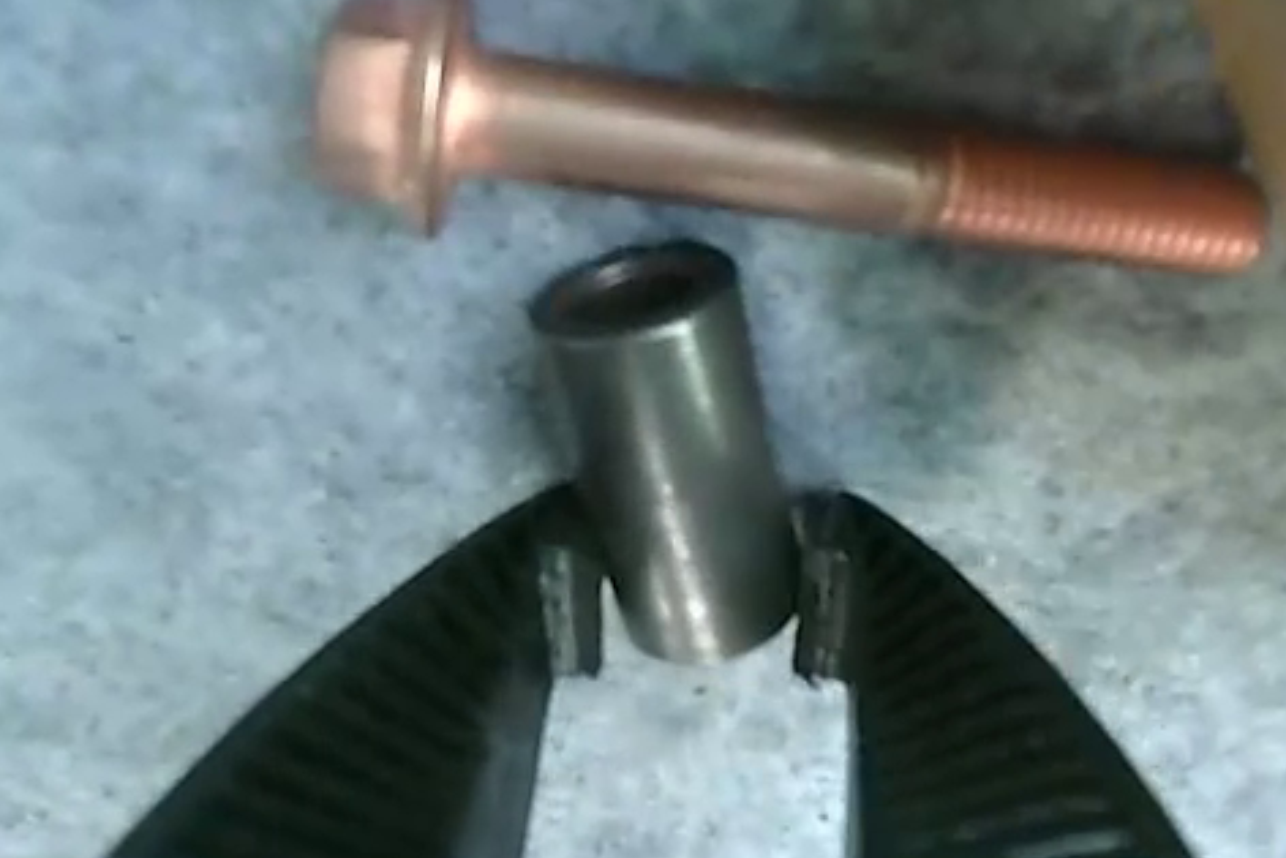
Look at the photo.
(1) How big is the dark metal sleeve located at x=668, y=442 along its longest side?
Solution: about 1.5 in
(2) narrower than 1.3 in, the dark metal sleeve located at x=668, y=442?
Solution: yes
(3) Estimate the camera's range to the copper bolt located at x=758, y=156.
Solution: about 3.7 in
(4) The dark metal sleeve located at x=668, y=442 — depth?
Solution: about 3.9 in
